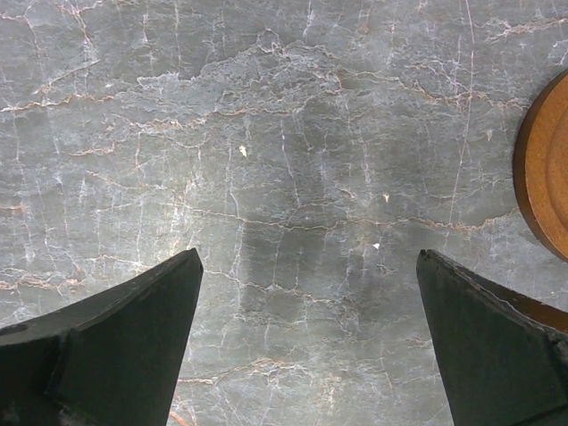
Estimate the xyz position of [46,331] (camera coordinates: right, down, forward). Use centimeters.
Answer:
(-4.4, 2.2, 7.5)

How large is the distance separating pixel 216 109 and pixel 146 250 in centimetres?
7.7

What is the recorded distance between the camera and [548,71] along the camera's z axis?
0.174 meters

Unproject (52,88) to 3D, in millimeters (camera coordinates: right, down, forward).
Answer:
(-111, -60, 193)

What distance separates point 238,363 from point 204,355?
0.058 feet

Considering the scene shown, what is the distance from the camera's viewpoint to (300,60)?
7.18 inches

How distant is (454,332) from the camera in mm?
109

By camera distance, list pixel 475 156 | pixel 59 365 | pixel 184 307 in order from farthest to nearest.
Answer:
pixel 475 156 → pixel 184 307 → pixel 59 365

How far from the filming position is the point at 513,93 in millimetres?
176

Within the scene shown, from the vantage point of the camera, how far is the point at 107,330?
3.32 inches

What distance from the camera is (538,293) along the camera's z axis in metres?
0.183

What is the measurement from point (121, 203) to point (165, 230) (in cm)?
2.6

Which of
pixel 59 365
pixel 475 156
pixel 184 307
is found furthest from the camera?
pixel 475 156

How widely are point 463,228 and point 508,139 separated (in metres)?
0.047

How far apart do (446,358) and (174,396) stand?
0.146m

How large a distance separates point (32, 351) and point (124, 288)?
43mm

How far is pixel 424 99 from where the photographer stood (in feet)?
0.588

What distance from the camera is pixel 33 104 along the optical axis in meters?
0.194

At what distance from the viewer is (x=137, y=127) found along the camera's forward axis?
7.53 inches

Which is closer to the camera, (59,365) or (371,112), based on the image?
(59,365)

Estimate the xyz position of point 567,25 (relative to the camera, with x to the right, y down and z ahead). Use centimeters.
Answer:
(13.3, -8.8, 17.1)

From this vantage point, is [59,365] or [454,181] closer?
[59,365]
